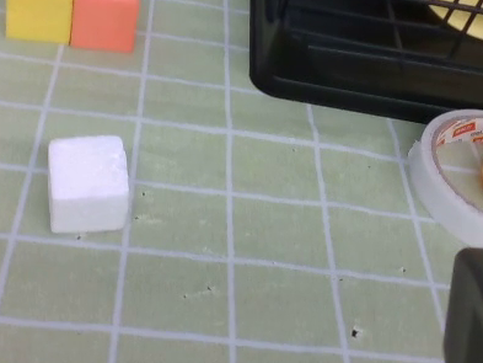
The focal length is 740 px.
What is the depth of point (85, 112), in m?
0.396
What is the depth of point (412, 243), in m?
0.374
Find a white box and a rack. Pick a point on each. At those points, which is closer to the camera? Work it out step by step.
White box: at (90, 177), depth ≈ 32.6 cm
Rack: at (345, 36), depth ≈ 44.6 cm
Compare the depths: 32.6 < 44.6
Closer to the camera: white box
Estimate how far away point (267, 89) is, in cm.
43.7
